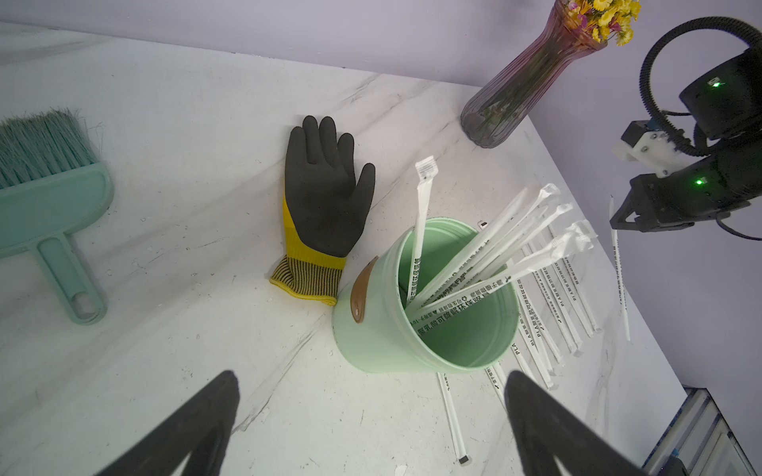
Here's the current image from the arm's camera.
1. Does the TCP fall short of the black-and-yellow glove after 14 in along its heading? True or false?
false
2. After a 2.3 in push forward along its pointing axis, is the end effector still shy of the mint-green storage container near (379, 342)? True or false?
true
3. How should I move, left or right, to get my gripper in line with the black-and-yellow glove?
left
